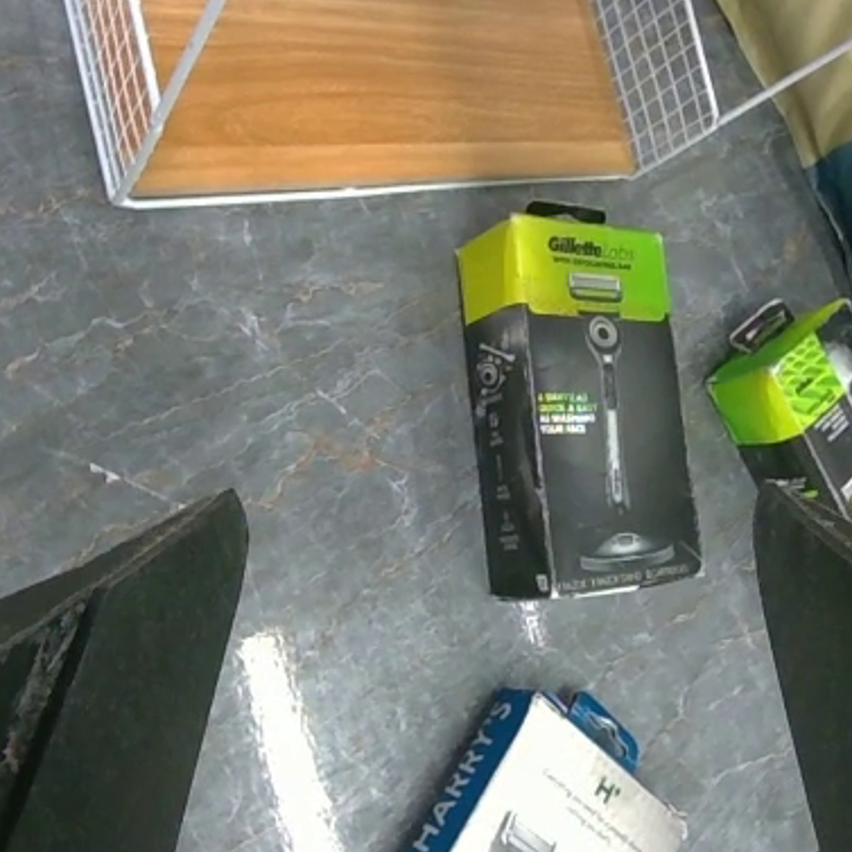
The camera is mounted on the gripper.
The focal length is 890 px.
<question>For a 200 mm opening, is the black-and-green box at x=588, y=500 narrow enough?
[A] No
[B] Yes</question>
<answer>[B]</answer>
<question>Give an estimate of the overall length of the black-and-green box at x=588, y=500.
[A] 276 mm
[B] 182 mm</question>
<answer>[B]</answer>
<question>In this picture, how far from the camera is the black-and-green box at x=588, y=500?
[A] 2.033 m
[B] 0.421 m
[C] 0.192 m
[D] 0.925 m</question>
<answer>[B]</answer>
